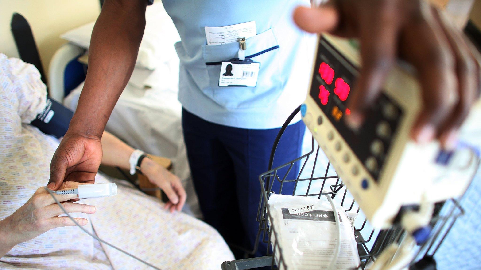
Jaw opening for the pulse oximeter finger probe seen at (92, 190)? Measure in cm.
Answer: approx. 2.4 cm
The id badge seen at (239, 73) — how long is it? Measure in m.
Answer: approx. 0.086 m
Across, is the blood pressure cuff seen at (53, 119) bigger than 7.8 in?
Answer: no
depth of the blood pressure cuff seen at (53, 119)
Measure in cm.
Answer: approx. 106.9 cm
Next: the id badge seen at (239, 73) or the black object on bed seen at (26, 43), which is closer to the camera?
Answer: the id badge
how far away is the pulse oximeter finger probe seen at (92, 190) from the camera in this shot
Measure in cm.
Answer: approx. 66.8 cm
